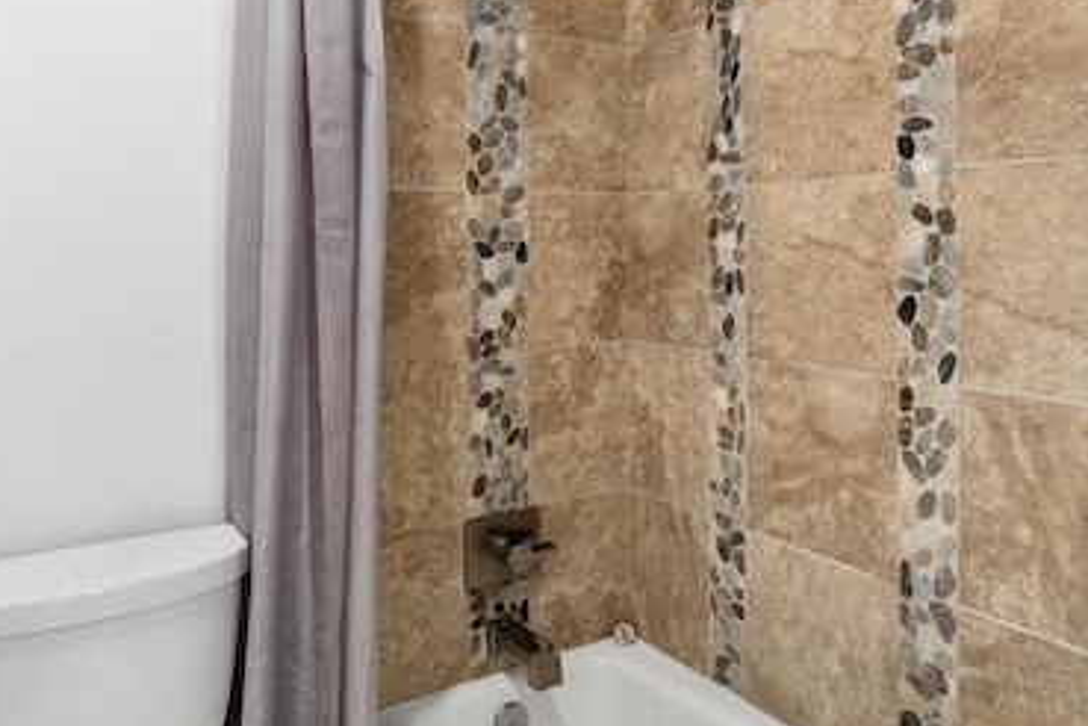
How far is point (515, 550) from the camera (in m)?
1.681
